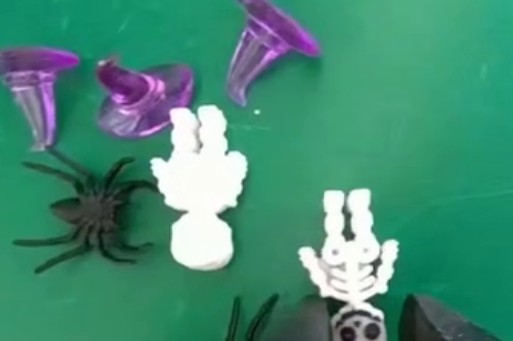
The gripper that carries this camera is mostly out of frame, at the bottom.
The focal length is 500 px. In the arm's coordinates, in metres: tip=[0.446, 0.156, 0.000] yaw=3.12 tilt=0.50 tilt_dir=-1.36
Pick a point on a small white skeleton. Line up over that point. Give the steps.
Small white skeleton: at (344, 275)
Where the gripper would land: (381, 325)
Offset right in the picture ≈ -0.007 m
Offset up in the picture ≈ 0.010 m
Picture right, in the arm's axes = (cos(yaw), sin(yaw)) = (cos(3.12), sin(3.12)) = (-1.000, 0.022)
Picture up, in the arm's axes = (-sin(yaw), cos(yaw)) = (-0.022, -1.000)
Move = offset right × picture right + offset up × picture up = -0.007 × (-1.000, 0.022) + 0.010 × (-0.022, -1.000) = (0.007, -0.010) m
Target = tip + move = (0.446, 0.156) + (0.007, -0.010) = (0.453, 0.146) m
Distance to move = √(0.007² + (-0.010)²) = 0.012 m
Lined up already (within 0.02 m)? 0.012 < 0.02, so yes
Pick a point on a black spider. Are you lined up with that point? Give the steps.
Black spider: at (88, 211)
Where the gripper would land: (381, 325)
Offset right in the picture ≈ -0.066 m
Offset up in the picture ≈ 0.026 m
Picture right, in the arm's axes = (cos(yaw), sin(yaw)) = (cos(3.12), sin(3.12)) = (-1.000, 0.022)
Picture up, in the arm's axes = (-sin(yaw), cos(yaw)) = (-0.022, -1.000)
Move = offset right × picture right + offset up × picture up = -0.066 × (-1.000, 0.022) + 0.026 × (-0.022, -1.000) = (0.065, -0.027) m
Target = tip + move = (0.446, 0.156) + (0.065, -0.027) = (0.511, 0.129) m
Distance to move = √(0.065² + (-0.027)²) = 0.070 m
Lined up (within 0.02 m)? 0.070 ≥ 0.02, so no
